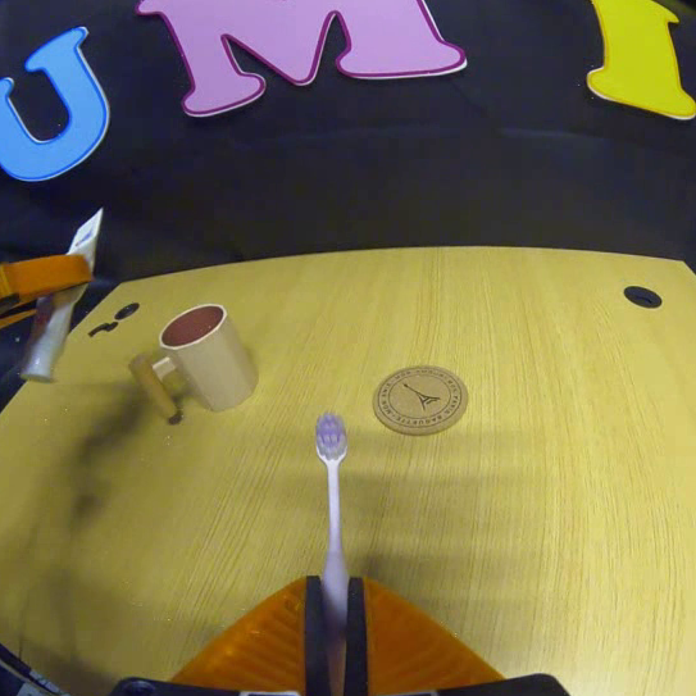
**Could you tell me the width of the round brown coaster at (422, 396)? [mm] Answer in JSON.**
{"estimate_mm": 92}

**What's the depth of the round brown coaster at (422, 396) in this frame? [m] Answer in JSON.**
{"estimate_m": 0.400}

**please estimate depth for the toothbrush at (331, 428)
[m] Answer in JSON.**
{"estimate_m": 0.180}

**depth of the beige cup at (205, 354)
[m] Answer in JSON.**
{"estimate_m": 0.401}

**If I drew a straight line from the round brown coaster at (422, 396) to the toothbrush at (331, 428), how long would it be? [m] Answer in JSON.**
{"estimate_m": 0.241}

